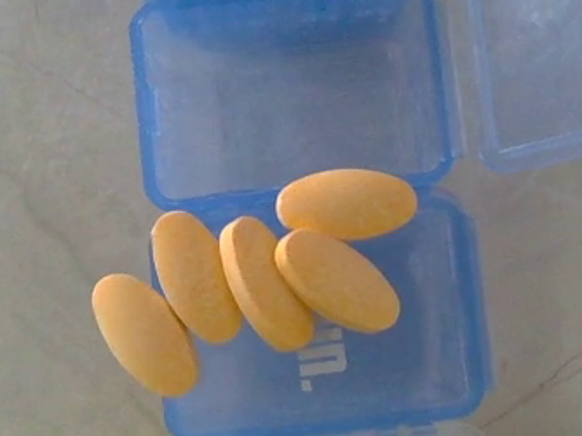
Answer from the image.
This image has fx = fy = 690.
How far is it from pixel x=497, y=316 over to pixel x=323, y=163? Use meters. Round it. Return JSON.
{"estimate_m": 0.04}

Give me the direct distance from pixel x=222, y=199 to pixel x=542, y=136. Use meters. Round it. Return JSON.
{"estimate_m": 0.04}

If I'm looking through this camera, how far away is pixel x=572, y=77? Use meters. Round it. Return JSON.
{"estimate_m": 0.07}

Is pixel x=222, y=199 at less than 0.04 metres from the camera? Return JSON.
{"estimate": false}

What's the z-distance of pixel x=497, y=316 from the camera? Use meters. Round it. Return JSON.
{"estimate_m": 0.10}

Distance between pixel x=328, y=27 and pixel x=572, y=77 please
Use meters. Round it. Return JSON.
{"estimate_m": 0.03}

